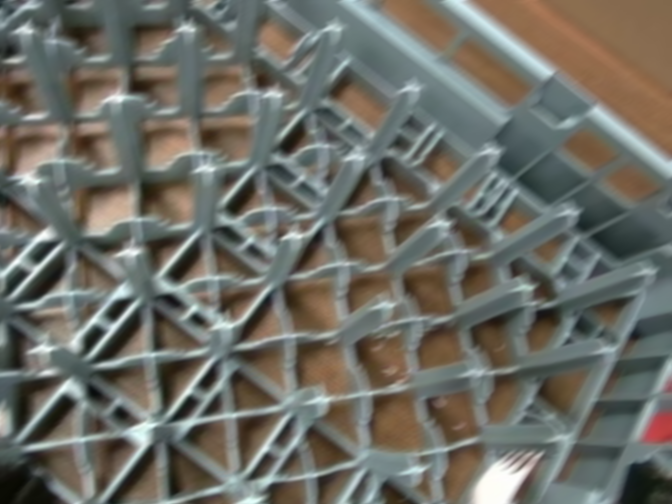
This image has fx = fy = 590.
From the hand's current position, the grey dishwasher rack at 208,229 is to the left.
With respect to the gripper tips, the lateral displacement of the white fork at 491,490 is 8.8 cm to the right.
